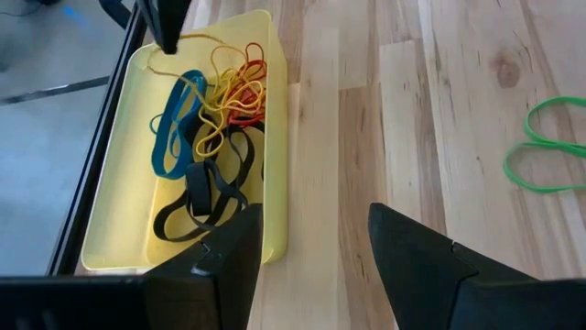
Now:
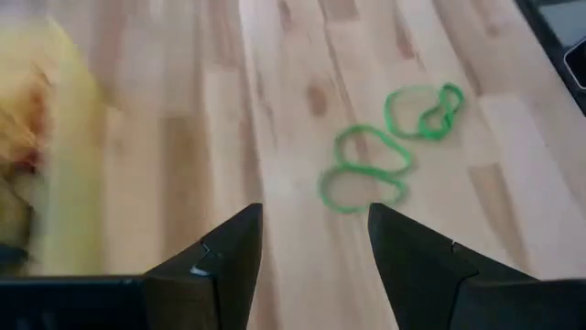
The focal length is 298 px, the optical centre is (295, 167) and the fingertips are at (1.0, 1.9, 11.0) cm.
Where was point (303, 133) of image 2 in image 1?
[487, 105]
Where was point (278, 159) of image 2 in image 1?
[457, 130]
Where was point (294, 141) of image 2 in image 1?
[476, 113]
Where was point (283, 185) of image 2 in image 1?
[461, 159]
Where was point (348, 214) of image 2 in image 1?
[541, 193]
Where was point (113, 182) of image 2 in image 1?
[298, 147]
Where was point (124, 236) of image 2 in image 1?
[307, 193]
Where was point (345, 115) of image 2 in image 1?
[543, 86]
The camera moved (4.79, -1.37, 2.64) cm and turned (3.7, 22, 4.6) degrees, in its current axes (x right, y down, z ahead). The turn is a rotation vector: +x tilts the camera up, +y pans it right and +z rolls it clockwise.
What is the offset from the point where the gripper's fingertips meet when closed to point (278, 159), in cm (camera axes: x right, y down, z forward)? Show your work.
In image 1: (457, 130)
Lens distortion: small
Without the rotation = (457, 130) rotated by (-3.7, -22, -4.6) degrees = (326, 146)
Disparity in x = 326 - 278 = 48 px
Pixels from centre = 326 - 295 = 31 px
Depth = (focal length · move right - pixels from centre · move ahead) / disparity = (298 · 4.79 - 31 · 2.64) / 48 = (1427.42 - 81.84) / 48 = 1345.58 / 48 = 28.0 cm
Right of the camera = (x - centre x) · depth / focal length = (278 - 295) · 28.0 / 298 = -1.6 cm
Down from the camera = (y - centre y) · depth / focal length = (159 - 167) · 28.0 / 298 = -0.8 cm
From the fingertips = (right, down, depth) - fingertips = (-1.6, -0.8, 28.0) - (1.0, 1.9, 11.0) = (-2.6, -2.7, 17.0) cm
If I closed now, would that point be between the fingertips? no
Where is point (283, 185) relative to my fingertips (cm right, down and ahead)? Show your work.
In image 1: (461, 159)
Lens distortion: small
Without the rotation = (461, 159) rotated by (-3.7, -22, -4.6) degrees = (332, 171)
Disparity in x = 332 - 283 = 49 px
Pixels from centre = 332 - 295 = 37 px
Depth = (focal length · move right - pixels from centre · move ahead) / disparity = (298 · 4.79 - 37 · 2.64) / 49 = (1427.42 - 97.68) / 49 = 1329.74 / 49 = 27.1 cm
Right of the camera = (x - centre x) · depth / focal length = (283 - 295) · 27.1 / 298 = -1.1 cm
Down from the camera = (y - centre y) · depth / focal length = (185 - 167) · 27.1 / 298 = 1.6 cm
From the fingertips = (right, down, depth) - fingertips = (-1.1, 1.6, 27.1) - (1.0, 1.9, 11.0) = (-2.1, -0.3, 16.1) cm
If I closed now, would that point be between the fingertips? no
